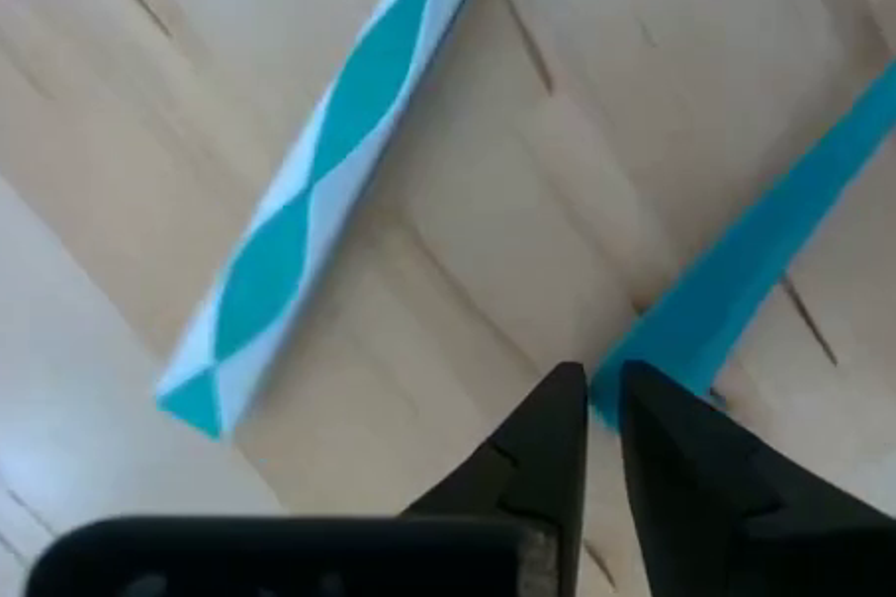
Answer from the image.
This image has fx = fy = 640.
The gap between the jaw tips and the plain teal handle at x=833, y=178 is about 4.8cm.
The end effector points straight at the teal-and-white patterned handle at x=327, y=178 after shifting 3.9cm left and 3.8cm up.
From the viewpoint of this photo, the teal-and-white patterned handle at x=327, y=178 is 8.4cm away.
